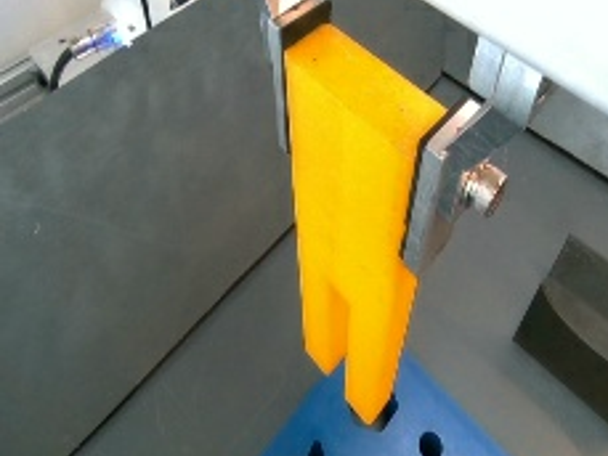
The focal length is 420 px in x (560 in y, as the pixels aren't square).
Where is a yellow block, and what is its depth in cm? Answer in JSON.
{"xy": [357, 128], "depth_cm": 12.3}
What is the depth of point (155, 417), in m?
0.40
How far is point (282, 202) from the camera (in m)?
0.48
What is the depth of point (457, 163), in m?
0.11
